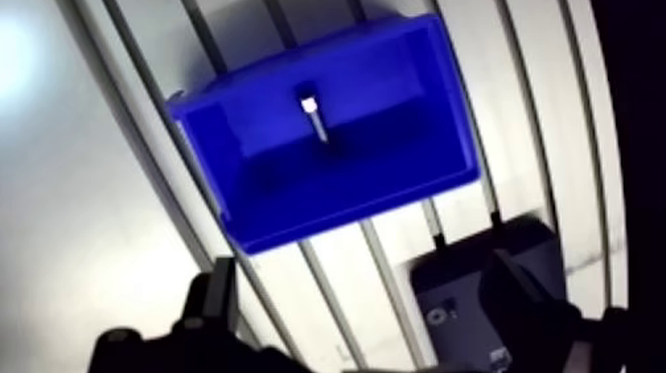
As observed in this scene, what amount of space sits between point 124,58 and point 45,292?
0.709ft

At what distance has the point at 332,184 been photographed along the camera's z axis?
1.099 ft

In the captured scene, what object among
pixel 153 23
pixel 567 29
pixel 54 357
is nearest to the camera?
pixel 153 23

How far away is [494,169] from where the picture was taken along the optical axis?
0.38m

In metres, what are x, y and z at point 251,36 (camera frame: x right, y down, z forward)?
(-0.053, -0.101, 0.326)

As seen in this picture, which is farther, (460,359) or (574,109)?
(460,359)

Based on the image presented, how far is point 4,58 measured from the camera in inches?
11.87

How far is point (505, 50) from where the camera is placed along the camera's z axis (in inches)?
13.43

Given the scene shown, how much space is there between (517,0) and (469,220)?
17.2cm

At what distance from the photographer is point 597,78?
35.4 centimetres

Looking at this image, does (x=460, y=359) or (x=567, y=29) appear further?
(x=460, y=359)

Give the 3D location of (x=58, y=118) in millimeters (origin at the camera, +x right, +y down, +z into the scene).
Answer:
(-195, -51, 324)

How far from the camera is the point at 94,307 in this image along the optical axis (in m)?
0.39

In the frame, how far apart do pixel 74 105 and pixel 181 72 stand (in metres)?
0.08

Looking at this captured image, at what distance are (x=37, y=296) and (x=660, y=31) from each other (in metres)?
1.67

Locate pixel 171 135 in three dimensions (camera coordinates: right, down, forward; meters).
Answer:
(-0.115, -0.037, 0.350)

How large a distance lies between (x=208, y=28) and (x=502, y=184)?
24.6cm

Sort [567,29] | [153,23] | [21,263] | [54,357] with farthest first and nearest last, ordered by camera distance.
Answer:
[54,357], [21,263], [567,29], [153,23]

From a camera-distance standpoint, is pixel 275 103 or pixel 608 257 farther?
pixel 608 257

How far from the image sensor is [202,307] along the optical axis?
0.13 m

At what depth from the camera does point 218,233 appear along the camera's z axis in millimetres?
381

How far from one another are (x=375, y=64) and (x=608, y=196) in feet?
0.78

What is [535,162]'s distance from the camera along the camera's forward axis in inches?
14.84
